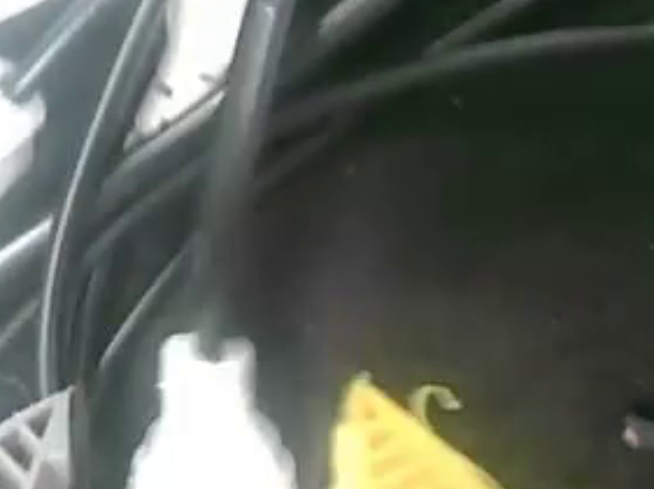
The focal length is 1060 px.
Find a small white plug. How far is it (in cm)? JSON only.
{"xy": [210, 478], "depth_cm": 13.8}
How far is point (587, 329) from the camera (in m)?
0.146
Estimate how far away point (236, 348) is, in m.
0.142
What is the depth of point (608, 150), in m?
0.136
